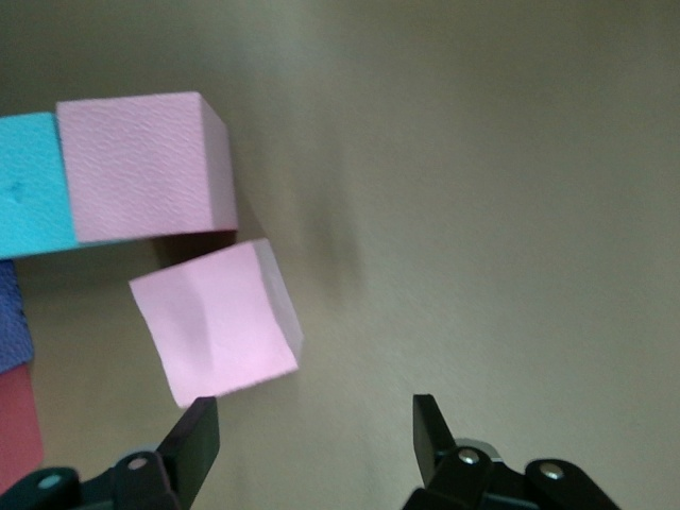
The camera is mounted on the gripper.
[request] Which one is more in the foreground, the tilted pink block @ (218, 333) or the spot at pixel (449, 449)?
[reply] spot at pixel (449, 449)
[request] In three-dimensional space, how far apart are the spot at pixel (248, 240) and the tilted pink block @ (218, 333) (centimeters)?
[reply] 7.4
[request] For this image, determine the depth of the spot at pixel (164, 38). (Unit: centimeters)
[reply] 23.1
